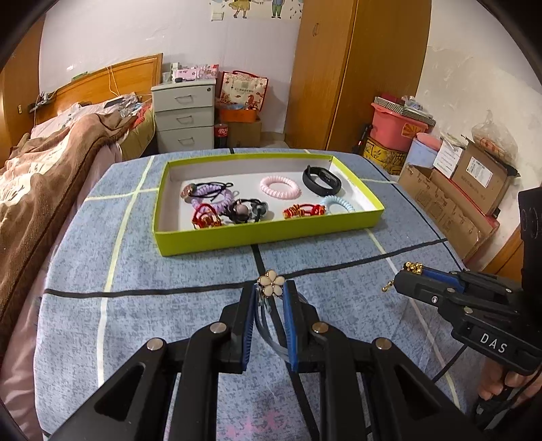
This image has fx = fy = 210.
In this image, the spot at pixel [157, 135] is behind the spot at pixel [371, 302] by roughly 89.6 centimetres.
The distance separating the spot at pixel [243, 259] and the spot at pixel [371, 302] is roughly 13.5 centimetres.
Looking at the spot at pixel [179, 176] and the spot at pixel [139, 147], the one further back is the spot at pixel [139, 147].
